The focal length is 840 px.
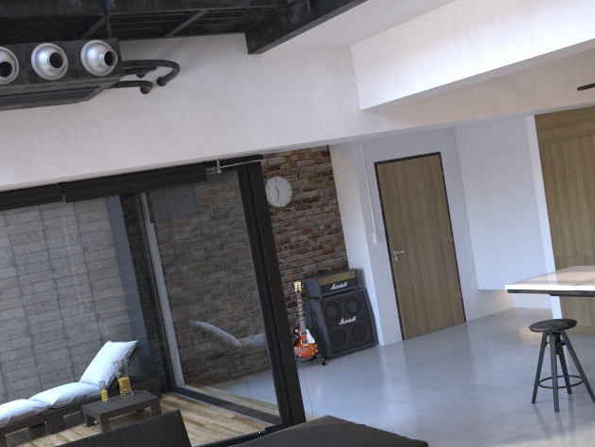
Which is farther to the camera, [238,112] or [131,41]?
[238,112]

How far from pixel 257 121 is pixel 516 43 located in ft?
5.72

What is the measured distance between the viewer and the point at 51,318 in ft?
19.1

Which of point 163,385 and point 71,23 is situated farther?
point 163,385

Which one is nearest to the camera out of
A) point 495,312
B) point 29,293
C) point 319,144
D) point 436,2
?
point 436,2

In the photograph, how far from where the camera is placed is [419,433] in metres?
6.23

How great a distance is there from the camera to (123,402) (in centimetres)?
593

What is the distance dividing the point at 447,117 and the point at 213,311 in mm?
2271

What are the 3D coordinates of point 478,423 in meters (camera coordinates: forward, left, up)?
(6.22, -1.36, -1.50)

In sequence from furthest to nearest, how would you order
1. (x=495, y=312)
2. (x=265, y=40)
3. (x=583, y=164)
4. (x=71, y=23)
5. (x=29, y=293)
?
(x=495, y=312) → (x=583, y=164) → (x=29, y=293) → (x=265, y=40) → (x=71, y=23)

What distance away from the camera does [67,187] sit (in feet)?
17.6

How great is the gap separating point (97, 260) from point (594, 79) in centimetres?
437

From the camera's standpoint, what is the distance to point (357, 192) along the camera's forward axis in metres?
9.77

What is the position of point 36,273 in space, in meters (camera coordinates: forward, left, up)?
(5.81, 1.80, -0.35)

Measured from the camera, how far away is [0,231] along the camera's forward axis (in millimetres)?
5755

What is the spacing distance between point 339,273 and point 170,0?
5552 millimetres

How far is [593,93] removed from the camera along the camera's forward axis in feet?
23.6

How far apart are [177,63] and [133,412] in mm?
2465

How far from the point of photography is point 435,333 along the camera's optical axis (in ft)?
32.8

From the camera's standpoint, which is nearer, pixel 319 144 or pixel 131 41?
pixel 131 41

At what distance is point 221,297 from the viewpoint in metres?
6.10

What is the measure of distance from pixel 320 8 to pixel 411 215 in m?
5.54

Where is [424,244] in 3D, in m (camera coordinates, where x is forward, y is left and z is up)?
(10.16, -1.53, -0.25)
